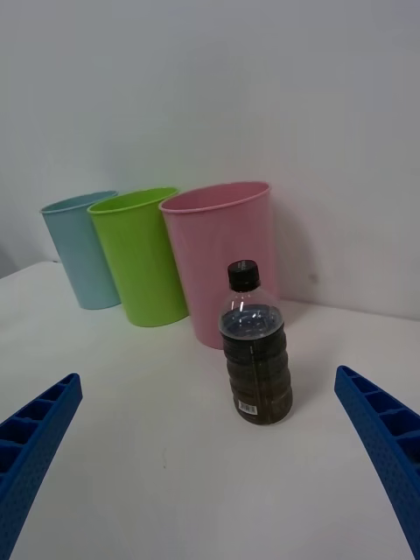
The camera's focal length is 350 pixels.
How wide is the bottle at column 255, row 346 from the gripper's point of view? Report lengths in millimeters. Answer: 65 mm
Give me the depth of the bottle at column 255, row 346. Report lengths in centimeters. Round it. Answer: 34 cm
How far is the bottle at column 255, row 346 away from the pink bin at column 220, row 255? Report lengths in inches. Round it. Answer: 6 in
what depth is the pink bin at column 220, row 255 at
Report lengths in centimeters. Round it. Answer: 45 cm
